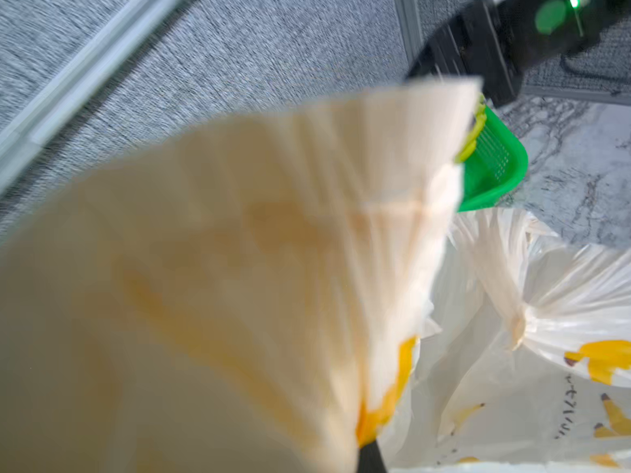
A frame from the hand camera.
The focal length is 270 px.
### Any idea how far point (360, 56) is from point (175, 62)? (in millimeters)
411 mm

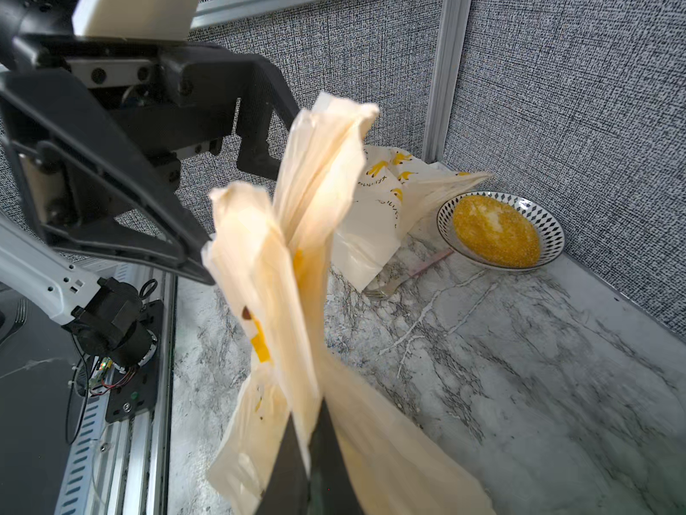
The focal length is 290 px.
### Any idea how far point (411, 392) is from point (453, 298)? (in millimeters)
179 mm

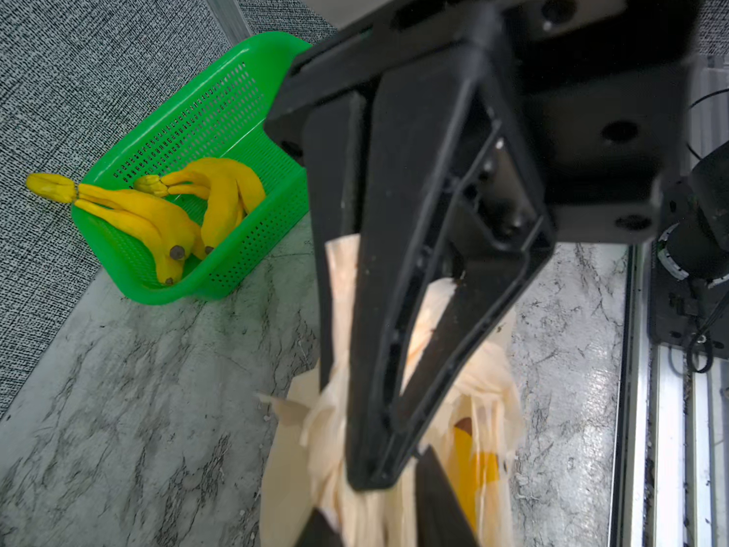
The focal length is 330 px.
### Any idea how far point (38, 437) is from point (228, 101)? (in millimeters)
480 mm

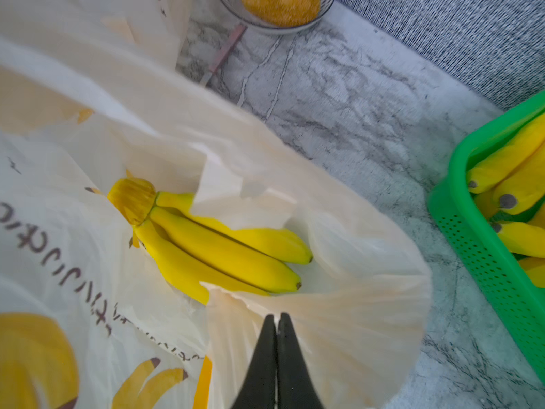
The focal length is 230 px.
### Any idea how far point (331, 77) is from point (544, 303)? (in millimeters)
373 mm

